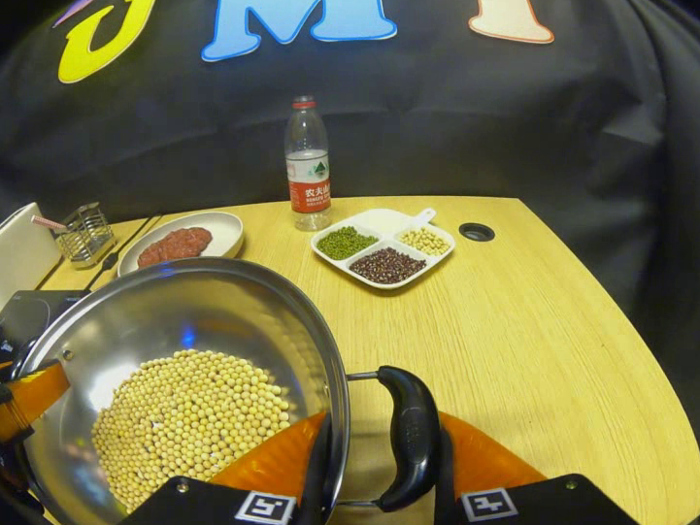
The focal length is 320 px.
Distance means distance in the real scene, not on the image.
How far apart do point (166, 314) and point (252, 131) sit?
0.42m

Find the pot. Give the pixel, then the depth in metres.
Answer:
(184, 309), 0.239 metres

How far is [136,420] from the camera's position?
0.17m

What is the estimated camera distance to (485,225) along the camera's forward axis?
1.502 ft

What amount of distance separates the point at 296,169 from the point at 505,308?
0.34 meters

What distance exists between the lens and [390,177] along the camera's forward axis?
549 millimetres

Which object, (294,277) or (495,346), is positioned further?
(294,277)

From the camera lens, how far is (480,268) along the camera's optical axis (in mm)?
364

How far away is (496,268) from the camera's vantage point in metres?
0.36

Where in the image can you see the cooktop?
(23,315)

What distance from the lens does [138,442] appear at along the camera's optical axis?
0.498ft

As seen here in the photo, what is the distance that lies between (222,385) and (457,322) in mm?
225

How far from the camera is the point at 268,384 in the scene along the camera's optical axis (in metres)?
0.20

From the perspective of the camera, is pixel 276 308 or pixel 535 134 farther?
pixel 535 134

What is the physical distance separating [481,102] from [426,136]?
0.411ft

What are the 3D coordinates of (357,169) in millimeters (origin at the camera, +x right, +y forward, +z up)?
(12, 542, 192)

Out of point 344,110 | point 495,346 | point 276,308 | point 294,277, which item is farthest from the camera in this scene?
point 344,110

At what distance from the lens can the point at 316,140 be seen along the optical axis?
40.2 cm

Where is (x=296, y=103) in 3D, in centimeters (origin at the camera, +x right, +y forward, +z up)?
(-7.7, 37.5, 25.1)
